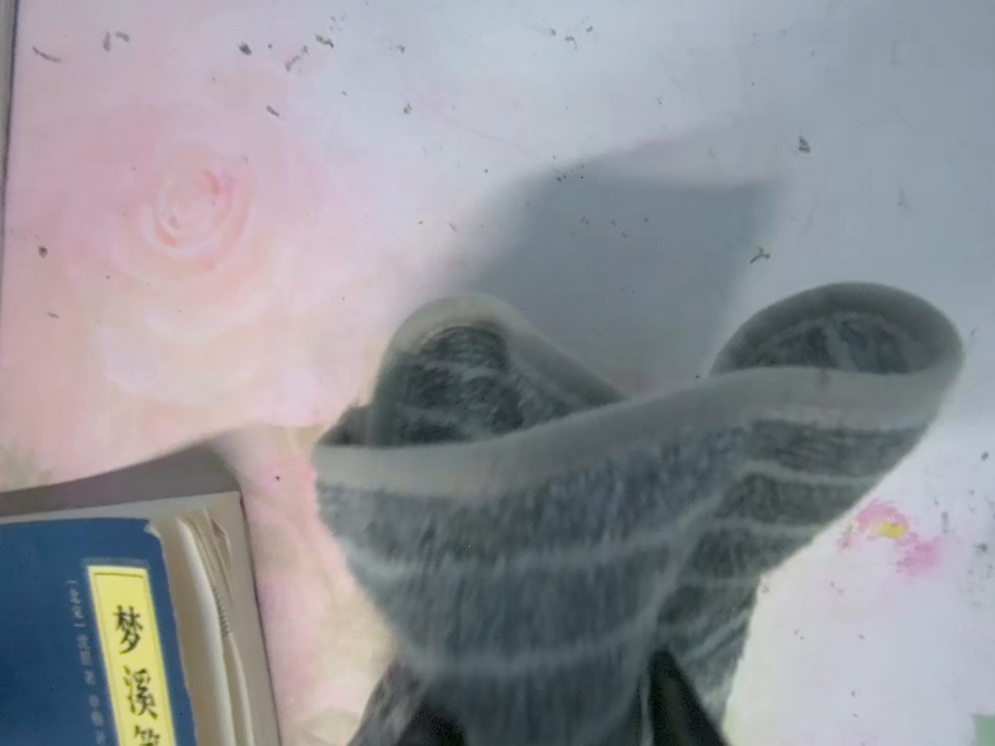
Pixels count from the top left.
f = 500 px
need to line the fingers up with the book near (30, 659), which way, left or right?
left
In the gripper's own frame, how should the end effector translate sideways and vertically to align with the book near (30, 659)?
left by 16.3 cm, down by 5.8 cm
